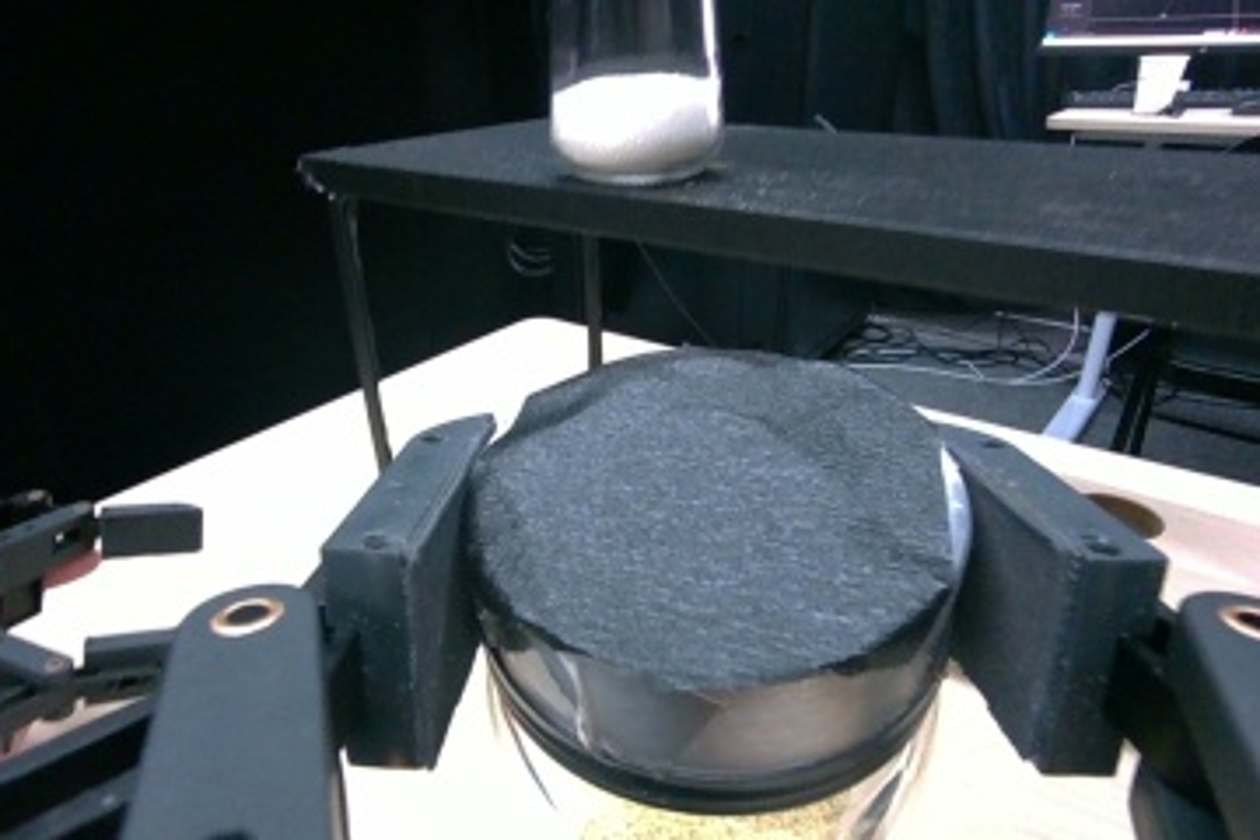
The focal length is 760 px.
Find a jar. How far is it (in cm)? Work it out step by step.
Location: (635, 54)
Edges: (551, 92), (719, 92)
Size in the image = 719 - 551 = 168 px
Real size ≈ 6.0 cm
Distance = focal length * real size / size in the image = 760 * 6.0 / 168 = 27.1 cm
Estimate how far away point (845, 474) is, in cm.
7.0
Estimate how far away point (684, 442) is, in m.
0.075
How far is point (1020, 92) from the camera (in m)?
1.978
